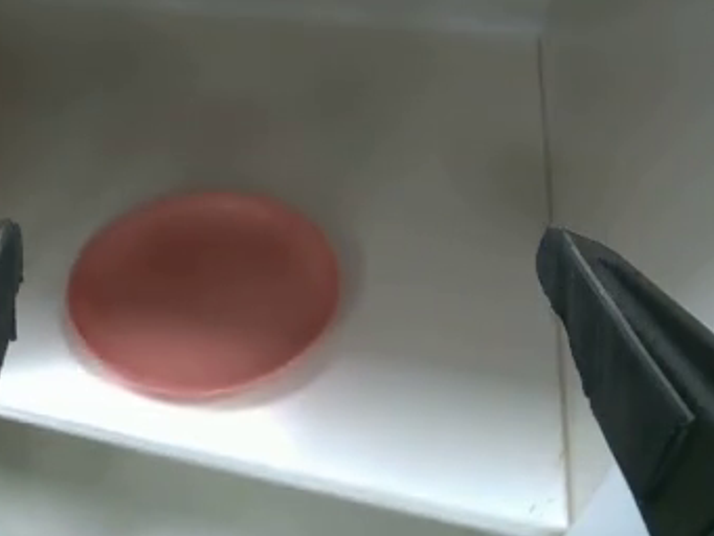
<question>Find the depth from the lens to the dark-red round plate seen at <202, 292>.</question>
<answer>420 mm.</answer>
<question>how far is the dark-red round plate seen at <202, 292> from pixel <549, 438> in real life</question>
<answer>214 mm.</answer>
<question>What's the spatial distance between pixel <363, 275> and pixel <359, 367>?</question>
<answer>78 mm.</answer>
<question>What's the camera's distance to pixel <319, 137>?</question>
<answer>581 mm.</answer>
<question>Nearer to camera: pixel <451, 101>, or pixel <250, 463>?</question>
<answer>Pixel <250, 463>.</answer>
